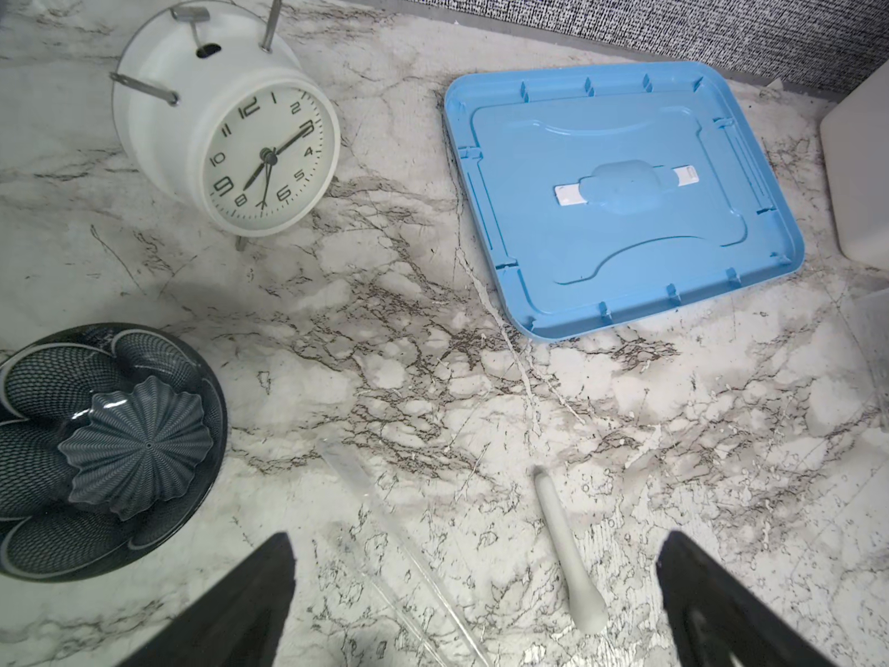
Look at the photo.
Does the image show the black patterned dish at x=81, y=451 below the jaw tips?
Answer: No.
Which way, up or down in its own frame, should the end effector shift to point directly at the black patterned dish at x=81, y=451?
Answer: Down.
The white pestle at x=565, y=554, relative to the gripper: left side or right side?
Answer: Right.
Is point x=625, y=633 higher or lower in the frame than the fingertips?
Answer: Lower.
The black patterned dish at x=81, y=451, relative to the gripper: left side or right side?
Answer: Left.
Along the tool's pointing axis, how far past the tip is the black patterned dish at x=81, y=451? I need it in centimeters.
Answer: Approx. 10.3 centimeters.
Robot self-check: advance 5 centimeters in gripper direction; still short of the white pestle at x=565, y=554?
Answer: Yes.
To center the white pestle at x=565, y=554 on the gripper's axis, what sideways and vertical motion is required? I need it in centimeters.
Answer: Right: 6.7 centimeters / down: 15.4 centimeters.
